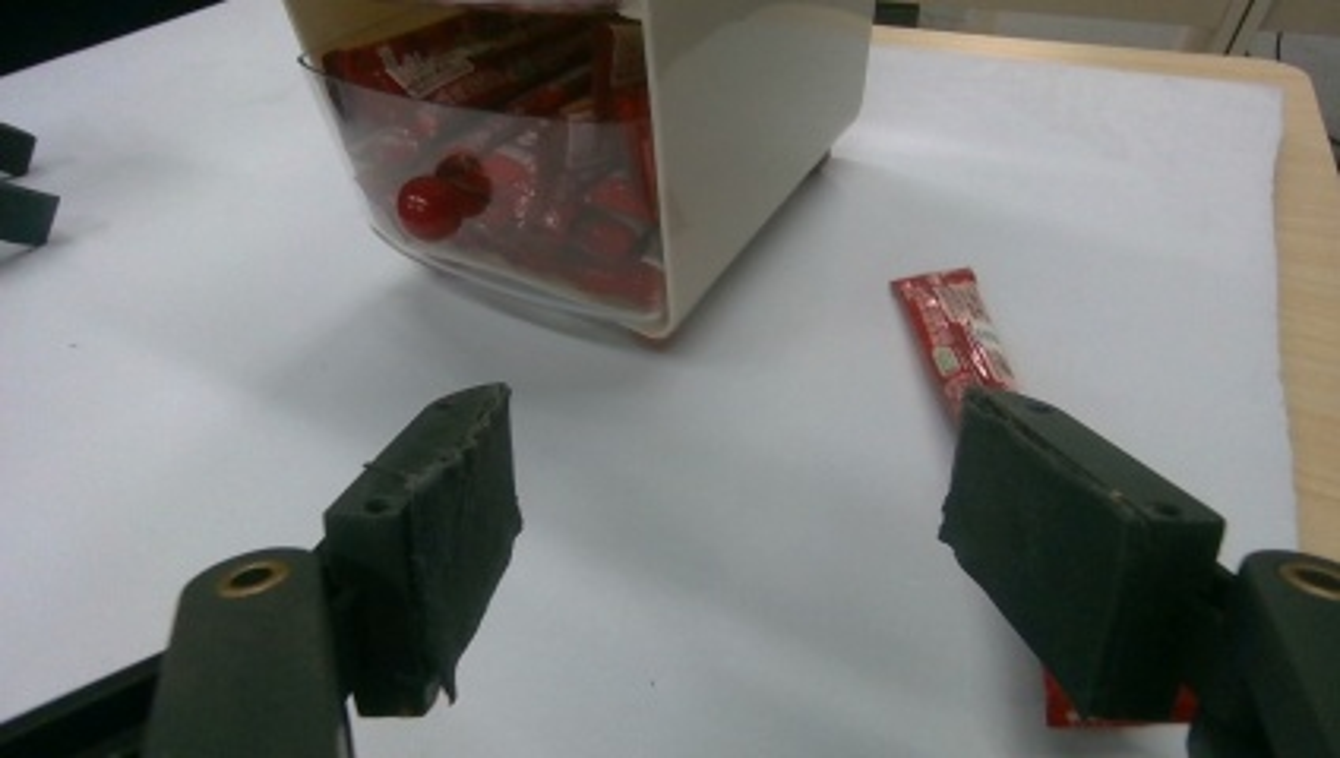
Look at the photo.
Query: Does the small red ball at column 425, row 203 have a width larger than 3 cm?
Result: No
